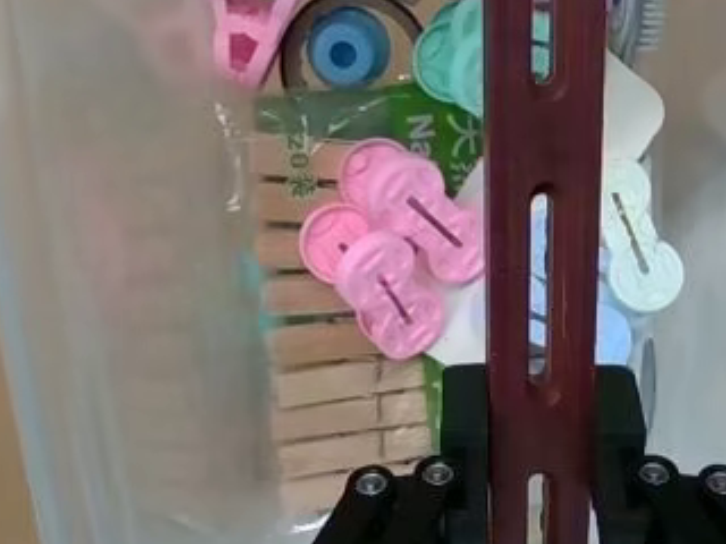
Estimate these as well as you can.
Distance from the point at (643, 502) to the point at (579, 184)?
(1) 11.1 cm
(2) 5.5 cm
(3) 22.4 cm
(2)

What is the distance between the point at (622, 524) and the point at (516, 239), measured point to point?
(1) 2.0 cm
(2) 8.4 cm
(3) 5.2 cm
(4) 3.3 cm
(3)

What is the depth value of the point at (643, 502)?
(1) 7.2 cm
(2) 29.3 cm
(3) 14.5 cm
(3)

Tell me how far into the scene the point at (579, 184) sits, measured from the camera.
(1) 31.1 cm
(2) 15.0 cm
(2)

